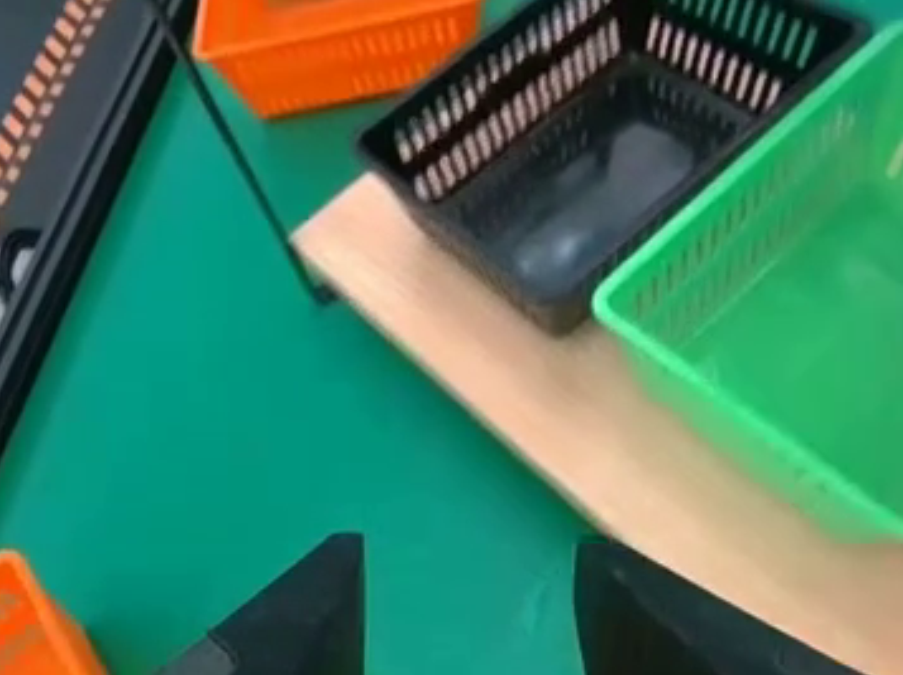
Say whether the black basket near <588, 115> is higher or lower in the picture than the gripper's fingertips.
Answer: higher
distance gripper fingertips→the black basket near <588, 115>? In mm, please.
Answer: 308 mm
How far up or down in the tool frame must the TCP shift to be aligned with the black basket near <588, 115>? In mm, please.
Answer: up 68 mm
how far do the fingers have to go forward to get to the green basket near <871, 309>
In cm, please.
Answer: 19.6 cm
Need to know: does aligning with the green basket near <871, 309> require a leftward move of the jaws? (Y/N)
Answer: N
